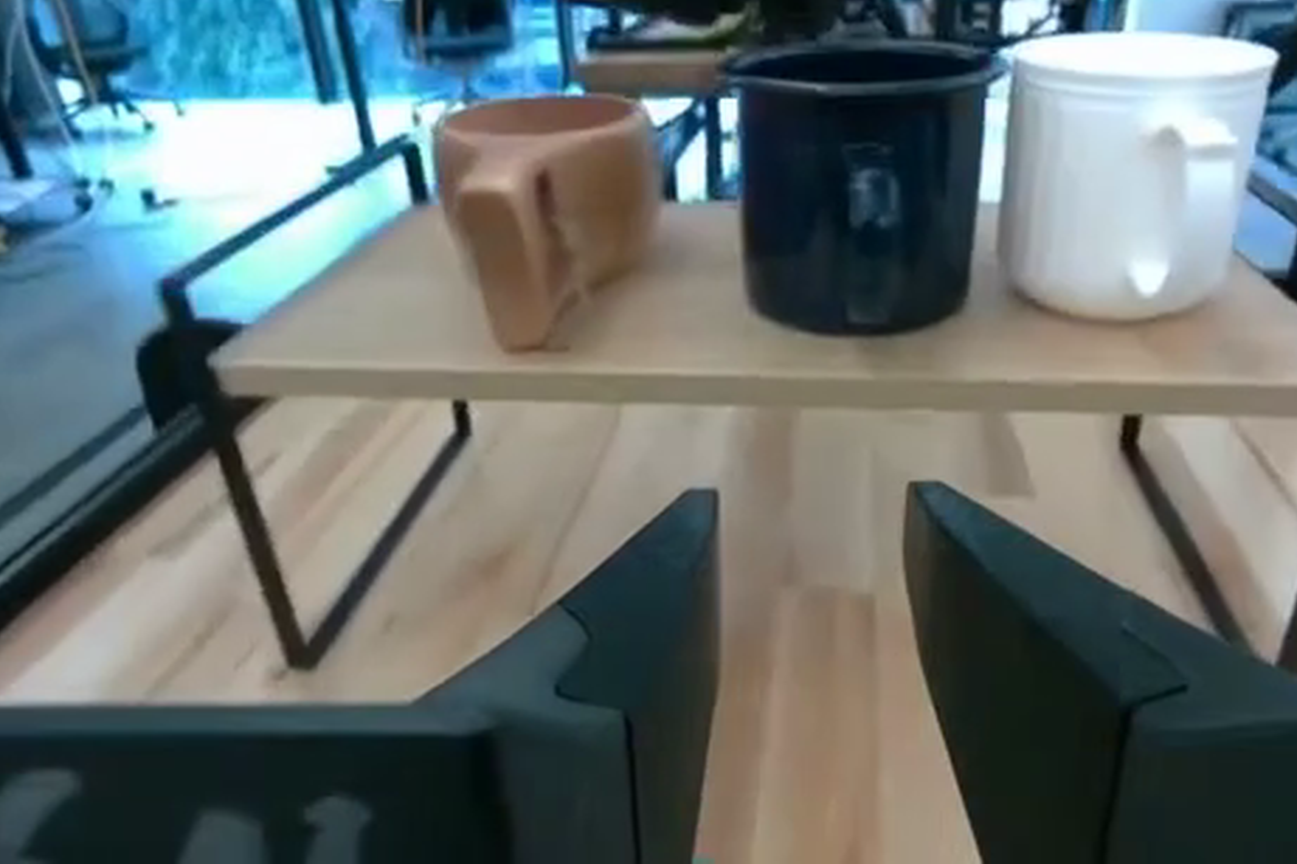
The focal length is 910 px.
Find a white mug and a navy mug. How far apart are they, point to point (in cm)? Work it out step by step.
White mug: pixel (1138, 108), depth ≈ 28.8 cm
Navy mug: pixel (862, 108), depth ≈ 28.7 cm
Gap in the image plane ≈ 8.8 cm
Depth gap = 28.8 - 28.7 = 0.1 cm
Distance = sqrt(gap in the image plane^2 + depth gap^2) = sqrt(8.8^2 + 0.1^2) = 8.8 cm
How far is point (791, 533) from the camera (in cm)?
46.9
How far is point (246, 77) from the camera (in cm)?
434.2
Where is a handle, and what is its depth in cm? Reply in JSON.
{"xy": [1199, 133], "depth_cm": 28.0}
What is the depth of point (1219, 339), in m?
0.32
